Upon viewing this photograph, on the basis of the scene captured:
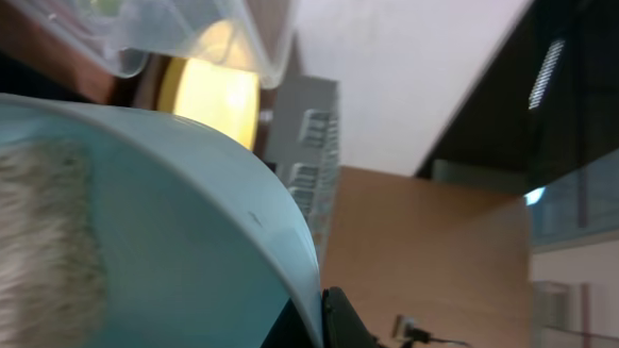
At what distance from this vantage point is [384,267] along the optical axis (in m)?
1.143

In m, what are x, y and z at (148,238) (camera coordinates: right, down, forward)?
(-0.063, 0.025, 0.134)

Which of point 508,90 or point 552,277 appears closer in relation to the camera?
point 508,90

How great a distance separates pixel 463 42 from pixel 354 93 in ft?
0.894

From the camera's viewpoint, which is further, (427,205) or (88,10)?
(427,205)

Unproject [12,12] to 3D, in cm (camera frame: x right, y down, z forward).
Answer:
(-12.8, -7.0, 15.1)

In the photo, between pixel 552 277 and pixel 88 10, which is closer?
pixel 88 10

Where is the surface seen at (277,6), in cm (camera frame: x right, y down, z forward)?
(-1.9, -9.9, 20.6)

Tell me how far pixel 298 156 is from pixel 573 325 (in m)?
2.266

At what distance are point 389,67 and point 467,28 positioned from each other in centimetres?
16.9

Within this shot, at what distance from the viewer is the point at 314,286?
81 mm

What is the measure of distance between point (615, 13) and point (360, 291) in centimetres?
138.0

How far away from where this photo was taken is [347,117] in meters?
0.926

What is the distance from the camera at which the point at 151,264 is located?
5.42 inches

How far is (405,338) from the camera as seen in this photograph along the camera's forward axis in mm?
561

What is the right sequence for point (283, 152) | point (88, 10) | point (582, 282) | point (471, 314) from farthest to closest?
point (582, 282) → point (471, 314) → point (283, 152) → point (88, 10)

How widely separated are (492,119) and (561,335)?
1.606m

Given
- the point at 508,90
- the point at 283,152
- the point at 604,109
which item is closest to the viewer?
the point at 283,152

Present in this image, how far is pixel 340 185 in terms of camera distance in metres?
1.245

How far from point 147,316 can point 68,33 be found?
14.5 cm

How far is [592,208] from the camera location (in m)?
1.812

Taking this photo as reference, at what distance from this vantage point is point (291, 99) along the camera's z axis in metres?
0.586

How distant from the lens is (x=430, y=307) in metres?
1.096
